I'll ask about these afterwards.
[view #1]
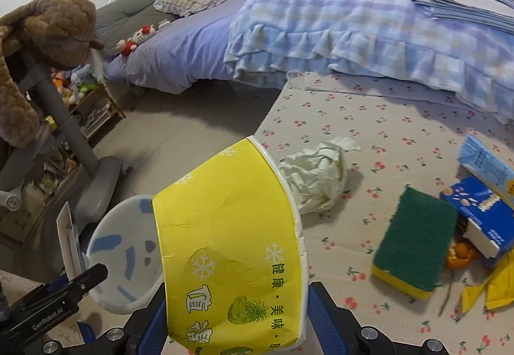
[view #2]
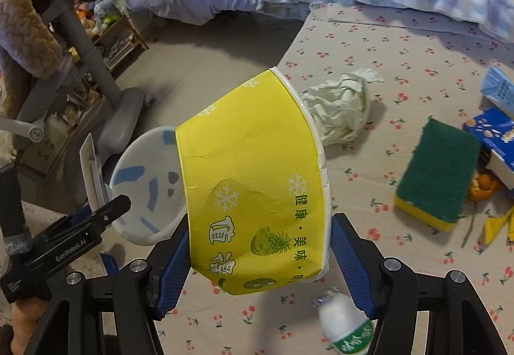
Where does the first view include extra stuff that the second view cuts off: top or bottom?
top

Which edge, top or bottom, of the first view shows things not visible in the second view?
top

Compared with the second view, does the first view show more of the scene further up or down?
up

